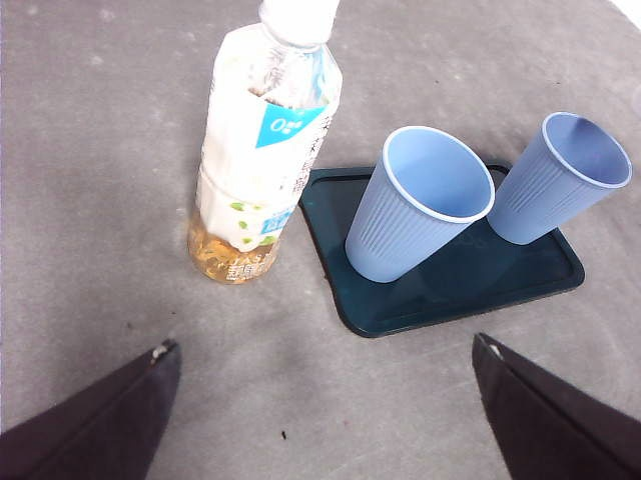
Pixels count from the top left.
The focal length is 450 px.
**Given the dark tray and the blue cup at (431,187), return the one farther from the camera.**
the dark tray

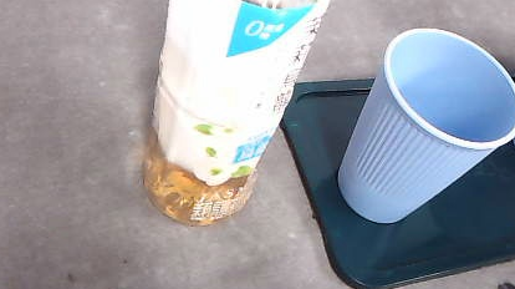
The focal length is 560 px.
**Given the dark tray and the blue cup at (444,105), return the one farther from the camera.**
the dark tray

